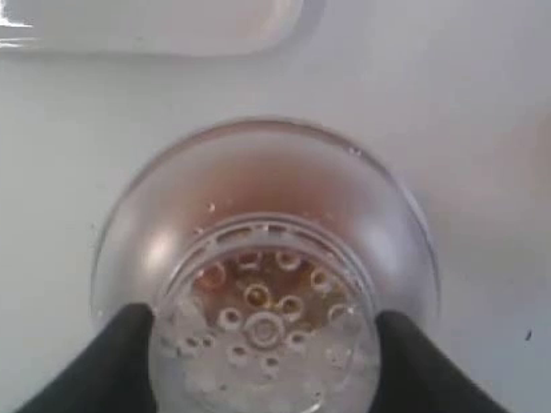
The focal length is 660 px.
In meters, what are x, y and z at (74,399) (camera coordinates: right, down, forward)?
(-0.026, 0.025, 0.086)

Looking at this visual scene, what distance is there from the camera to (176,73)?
0.991ft

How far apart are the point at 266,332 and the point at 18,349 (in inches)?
9.47

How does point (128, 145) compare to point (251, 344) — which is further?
point (128, 145)

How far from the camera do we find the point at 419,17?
29.8 centimetres

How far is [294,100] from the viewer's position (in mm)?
302

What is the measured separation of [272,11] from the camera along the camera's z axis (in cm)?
29.8

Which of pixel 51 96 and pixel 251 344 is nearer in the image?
pixel 251 344

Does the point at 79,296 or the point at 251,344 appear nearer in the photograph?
the point at 251,344

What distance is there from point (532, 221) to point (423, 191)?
0.051m

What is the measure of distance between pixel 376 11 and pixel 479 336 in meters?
0.156

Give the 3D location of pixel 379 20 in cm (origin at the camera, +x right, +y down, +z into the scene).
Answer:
(4.7, -8.4, 29.8)

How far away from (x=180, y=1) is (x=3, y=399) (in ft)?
0.676

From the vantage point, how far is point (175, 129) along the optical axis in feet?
0.997

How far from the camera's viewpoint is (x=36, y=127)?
0.305 metres

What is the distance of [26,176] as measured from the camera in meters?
0.307

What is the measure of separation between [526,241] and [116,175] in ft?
0.627

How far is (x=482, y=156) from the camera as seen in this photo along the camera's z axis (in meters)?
0.302

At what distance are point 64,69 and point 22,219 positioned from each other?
2.88 inches

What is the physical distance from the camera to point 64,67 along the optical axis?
303mm

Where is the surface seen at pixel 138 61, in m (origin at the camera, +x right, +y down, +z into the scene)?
(-0.063, -0.067, 0.302)
